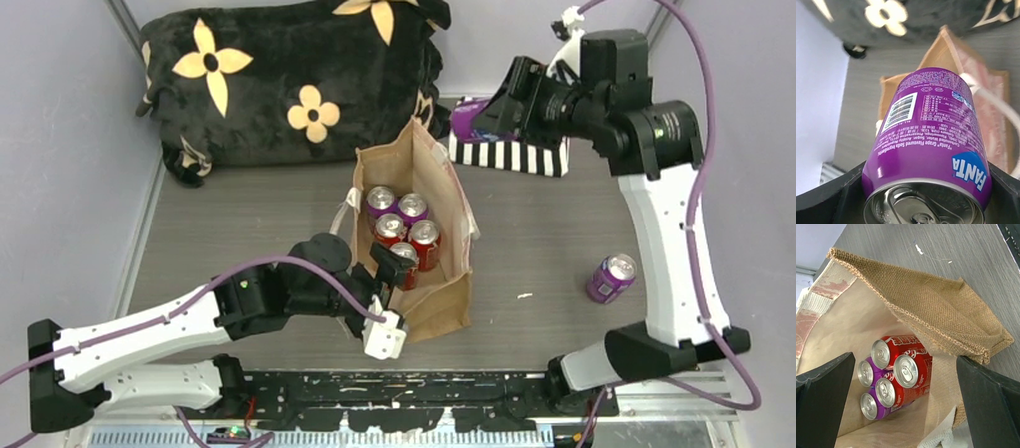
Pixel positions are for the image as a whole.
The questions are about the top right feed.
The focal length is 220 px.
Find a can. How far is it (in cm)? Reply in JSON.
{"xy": [928, 133], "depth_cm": 9.7}
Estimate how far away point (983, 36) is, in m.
0.538
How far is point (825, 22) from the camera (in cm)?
57.4
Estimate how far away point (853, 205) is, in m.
0.096
